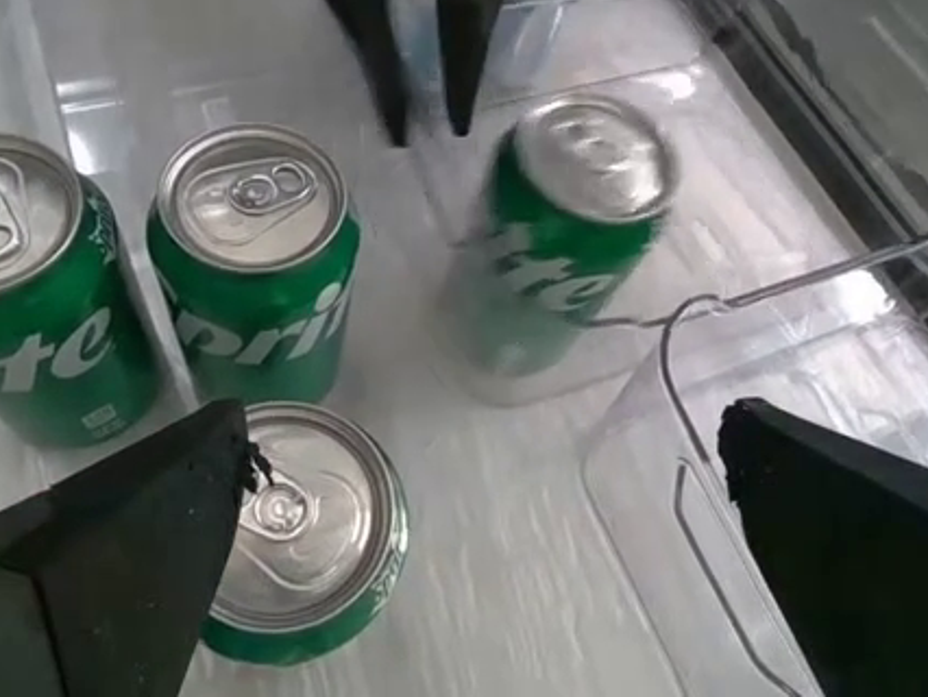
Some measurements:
> 2 cm: is the lid at 249,199 wider than that?
Yep
